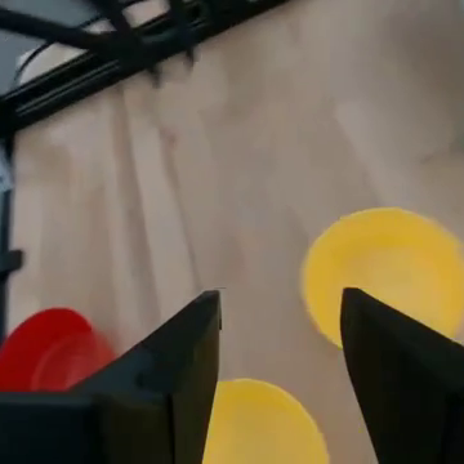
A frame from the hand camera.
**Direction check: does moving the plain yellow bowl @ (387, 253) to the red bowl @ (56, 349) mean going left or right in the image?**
left

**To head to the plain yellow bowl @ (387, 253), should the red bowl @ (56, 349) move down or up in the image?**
up

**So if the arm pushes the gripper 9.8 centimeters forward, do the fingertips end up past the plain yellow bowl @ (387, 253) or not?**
no

